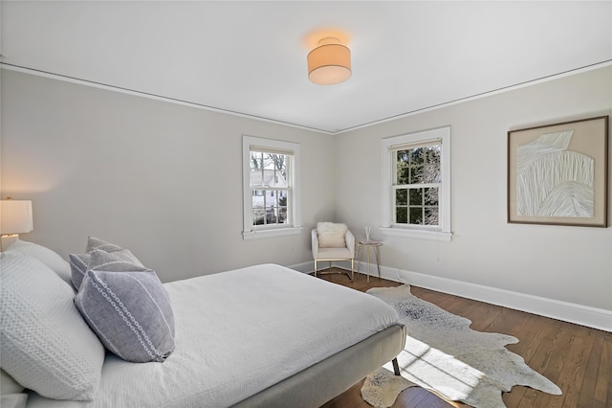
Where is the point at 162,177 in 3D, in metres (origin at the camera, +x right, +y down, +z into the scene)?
(-1.71, -0.31, 3.36)

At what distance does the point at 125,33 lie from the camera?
6.82ft

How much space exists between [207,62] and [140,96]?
1198 millimetres

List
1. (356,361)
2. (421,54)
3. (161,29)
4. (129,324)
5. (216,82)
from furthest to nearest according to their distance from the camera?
1. (216,82)
2. (421,54)
3. (161,29)
4. (356,361)
5. (129,324)

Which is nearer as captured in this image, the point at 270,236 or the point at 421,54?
the point at 421,54

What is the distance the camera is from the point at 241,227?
403 centimetres

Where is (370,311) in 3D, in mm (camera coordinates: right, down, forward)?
(410, 683, 1799)

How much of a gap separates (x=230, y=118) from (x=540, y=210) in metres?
3.85

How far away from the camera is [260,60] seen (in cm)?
250

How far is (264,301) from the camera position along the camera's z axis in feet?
6.28

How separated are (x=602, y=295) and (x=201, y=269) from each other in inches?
169

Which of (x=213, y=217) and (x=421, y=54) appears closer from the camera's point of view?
(x=421, y=54)

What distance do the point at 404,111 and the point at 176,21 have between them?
3061 mm

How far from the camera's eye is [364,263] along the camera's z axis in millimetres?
4711

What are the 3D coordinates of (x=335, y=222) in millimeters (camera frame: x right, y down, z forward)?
(539, 344, 5234)

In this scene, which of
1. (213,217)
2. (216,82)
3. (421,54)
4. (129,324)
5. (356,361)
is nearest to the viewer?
(129,324)

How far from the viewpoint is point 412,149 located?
13.7 feet

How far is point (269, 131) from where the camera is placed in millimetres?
4332

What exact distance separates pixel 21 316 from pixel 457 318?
3314mm

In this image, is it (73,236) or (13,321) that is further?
(73,236)

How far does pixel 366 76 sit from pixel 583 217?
2.53m

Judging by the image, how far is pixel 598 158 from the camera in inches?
105

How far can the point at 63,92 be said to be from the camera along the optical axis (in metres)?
2.76
